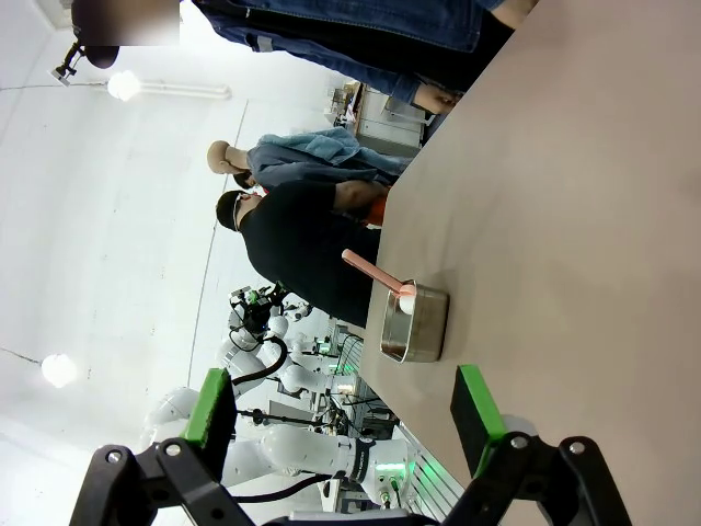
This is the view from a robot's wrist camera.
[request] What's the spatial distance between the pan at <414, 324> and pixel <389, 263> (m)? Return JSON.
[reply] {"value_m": 0.52}
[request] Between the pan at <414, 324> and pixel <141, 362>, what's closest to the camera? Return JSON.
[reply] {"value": "pan at <414, 324>"}
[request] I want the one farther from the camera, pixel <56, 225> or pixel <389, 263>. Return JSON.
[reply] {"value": "pixel <56, 225>"}
